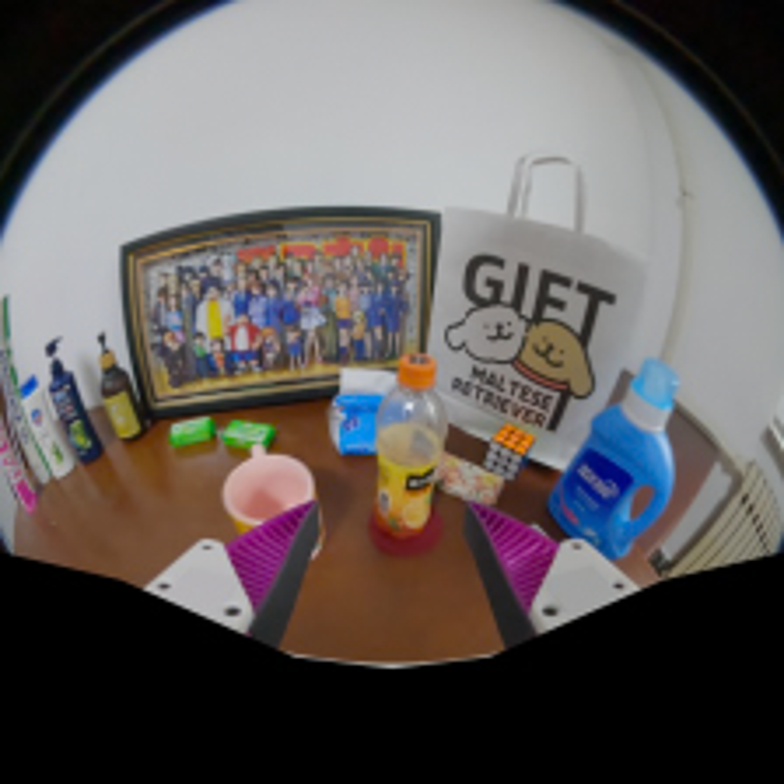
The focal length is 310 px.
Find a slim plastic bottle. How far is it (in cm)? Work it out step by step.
Position in the image: (411, 421)
Opposite edges: (378, 446), (441, 449)
Apparent size = √((441 - 378)² + (449 - 446)²) = 63 px
Real size ≈ 5.5 cm
Depth = focal length × real size / apparent size = 310 × 5.5 / 63 = 27.1 cm
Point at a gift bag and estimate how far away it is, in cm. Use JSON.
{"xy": [533, 323], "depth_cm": 37.6}
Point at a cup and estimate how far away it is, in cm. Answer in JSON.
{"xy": [264, 488], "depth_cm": 30.8}
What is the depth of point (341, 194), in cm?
49.5
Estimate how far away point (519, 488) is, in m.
0.404
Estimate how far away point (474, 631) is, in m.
0.223
